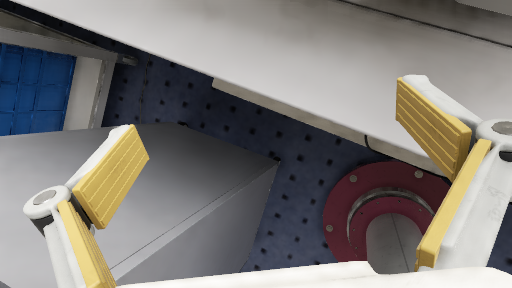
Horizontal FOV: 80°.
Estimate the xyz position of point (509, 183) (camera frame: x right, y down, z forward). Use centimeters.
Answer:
(7.6, 1.2, 9.1)

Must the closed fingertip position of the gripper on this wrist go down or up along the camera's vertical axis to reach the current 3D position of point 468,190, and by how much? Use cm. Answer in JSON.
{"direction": "down", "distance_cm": 2.6}

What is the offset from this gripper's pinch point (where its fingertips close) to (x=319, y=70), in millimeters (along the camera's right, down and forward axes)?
(59, -60, 129)

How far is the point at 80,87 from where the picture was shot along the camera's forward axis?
1283mm

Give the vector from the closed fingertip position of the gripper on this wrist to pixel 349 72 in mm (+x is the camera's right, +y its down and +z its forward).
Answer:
(86, -56, 121)

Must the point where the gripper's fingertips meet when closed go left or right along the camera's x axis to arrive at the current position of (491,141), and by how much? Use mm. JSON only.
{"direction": "right", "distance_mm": 73}

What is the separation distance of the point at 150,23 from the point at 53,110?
116.3 cm

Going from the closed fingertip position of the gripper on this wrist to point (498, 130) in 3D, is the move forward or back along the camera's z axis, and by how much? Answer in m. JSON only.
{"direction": "back", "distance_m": 0.071}

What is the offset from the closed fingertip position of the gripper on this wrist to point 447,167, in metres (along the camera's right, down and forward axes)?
(0.072, 0.022, -0.052)

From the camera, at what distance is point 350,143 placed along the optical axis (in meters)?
1.147

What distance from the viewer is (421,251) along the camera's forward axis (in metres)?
0.072

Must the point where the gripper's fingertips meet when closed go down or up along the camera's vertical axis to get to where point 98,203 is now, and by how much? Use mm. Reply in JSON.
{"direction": "down", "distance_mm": 40}

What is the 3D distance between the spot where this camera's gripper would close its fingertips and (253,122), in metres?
1.090

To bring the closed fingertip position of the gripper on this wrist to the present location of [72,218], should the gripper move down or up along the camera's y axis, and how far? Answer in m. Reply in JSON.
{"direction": "down", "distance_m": 0.040}

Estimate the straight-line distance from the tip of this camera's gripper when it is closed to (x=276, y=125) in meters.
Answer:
1.062

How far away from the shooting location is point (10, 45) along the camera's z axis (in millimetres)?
1037

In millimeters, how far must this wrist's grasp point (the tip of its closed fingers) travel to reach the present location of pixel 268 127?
1072

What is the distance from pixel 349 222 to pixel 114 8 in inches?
38.64

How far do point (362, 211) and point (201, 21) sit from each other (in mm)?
886

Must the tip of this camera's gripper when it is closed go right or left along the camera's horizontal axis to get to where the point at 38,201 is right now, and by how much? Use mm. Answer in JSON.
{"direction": "left", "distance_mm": 90}
